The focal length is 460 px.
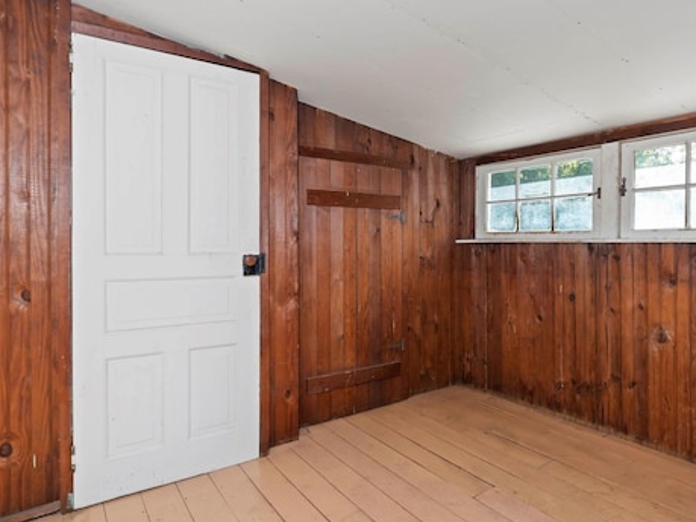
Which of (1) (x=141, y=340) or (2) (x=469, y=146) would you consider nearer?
(1) (x=141, y=340)

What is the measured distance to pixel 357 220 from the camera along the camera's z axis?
3154 millimetres

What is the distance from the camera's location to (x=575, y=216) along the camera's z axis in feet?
9.51

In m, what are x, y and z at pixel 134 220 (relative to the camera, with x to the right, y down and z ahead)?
(-1.00, -0.19, 2.23)

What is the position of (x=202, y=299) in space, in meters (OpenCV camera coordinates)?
(-0.73, 0.20, 2.40)

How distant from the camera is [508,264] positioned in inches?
130

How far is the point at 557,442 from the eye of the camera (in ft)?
8.56

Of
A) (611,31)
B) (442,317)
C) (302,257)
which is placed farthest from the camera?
(442,317)

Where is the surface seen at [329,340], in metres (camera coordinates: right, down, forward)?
(-0.11, 0.53, 3.05)

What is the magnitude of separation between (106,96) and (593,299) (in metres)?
2.87

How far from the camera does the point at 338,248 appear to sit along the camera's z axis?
3078 millimetres

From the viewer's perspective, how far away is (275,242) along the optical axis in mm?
2651

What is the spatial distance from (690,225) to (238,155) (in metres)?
2.44

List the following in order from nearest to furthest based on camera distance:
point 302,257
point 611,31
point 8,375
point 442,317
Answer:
point 611,31 → point 8,375 → point 302,257 → point 442,317

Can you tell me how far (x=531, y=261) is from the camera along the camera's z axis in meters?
3.14

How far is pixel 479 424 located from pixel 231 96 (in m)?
2.46

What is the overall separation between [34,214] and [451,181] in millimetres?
2737

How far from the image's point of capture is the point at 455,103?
261cm

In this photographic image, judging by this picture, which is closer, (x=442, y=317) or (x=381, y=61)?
(x=381, y=61)

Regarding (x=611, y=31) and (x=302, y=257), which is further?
(x=302, y=257)

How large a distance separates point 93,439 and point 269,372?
0.85 meters

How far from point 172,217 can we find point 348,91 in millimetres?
1213

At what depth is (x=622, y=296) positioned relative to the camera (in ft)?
8.51
